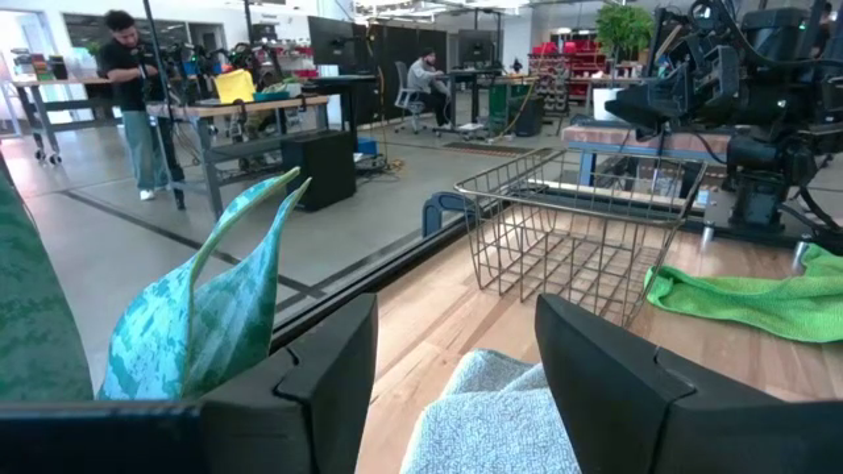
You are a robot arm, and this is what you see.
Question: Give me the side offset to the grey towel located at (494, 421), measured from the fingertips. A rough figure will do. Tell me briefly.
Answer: Just about 29 mm right.

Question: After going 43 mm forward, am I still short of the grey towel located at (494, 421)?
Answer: Yes.

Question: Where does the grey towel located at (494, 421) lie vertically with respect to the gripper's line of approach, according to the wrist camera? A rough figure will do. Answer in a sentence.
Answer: Move 124 mm down.

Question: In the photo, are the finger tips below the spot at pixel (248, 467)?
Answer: No.

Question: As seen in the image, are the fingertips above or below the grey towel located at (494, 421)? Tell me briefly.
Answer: In the image, the fingertips are above the grey towel located at (494, 421).

